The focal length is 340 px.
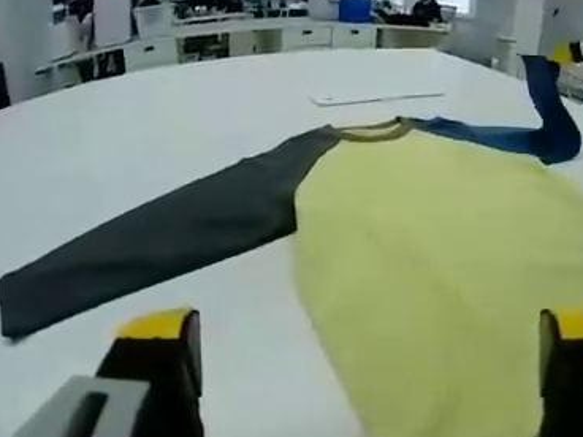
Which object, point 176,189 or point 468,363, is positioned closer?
point 468,363

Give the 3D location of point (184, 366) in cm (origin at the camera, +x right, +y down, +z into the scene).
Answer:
(-3.3, 4.3, 8.8)

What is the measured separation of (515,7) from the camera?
276.8 cm

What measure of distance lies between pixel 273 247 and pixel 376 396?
0.495 feet

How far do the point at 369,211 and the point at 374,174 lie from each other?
0.226 feet

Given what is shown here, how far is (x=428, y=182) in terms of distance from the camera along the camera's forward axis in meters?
0.341

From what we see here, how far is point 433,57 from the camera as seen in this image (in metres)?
1.011

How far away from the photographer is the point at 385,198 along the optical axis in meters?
0.324

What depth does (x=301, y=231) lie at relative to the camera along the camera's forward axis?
0.296 meters

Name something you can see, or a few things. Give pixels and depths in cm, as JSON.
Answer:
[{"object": "thin flat template", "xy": [374, 97], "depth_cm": 59.8}, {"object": "blue sleeve", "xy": [545, 103], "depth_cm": 36.1}, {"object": "white table", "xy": [83, 167], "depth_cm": 43.7}]

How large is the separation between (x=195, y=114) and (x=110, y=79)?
2.095 feet

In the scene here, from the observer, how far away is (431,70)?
2.716 ft

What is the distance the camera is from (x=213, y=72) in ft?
2.846

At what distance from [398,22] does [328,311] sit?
2.999 meters

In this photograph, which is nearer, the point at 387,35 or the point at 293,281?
the point at 293,281

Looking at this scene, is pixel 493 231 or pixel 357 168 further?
pixel 357 168

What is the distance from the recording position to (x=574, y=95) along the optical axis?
2.012 m

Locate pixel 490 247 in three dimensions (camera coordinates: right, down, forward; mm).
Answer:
(170, 30, 253)
